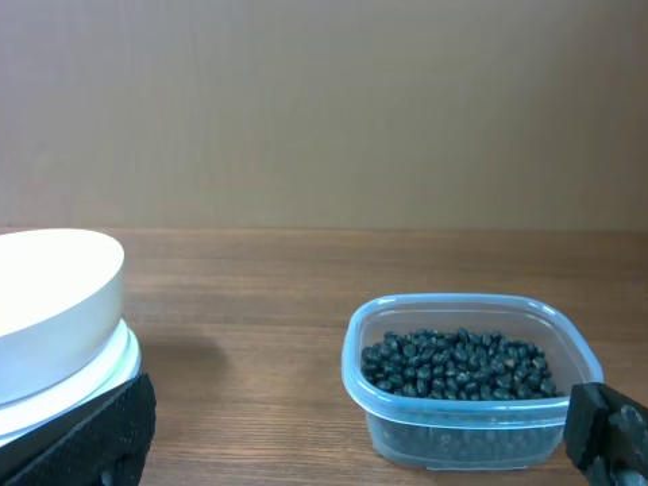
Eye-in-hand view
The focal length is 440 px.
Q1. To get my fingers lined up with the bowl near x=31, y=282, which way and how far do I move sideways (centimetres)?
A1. Left 29.4 cm.

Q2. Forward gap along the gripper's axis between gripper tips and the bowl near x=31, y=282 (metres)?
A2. Approximately 0.254 m.

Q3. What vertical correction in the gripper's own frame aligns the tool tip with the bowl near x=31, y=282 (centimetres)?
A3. Down 11.7 cm.

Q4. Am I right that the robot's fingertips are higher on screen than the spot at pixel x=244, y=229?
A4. No.

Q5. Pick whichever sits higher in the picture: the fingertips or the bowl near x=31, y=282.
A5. The bowl near x=31, y=282.

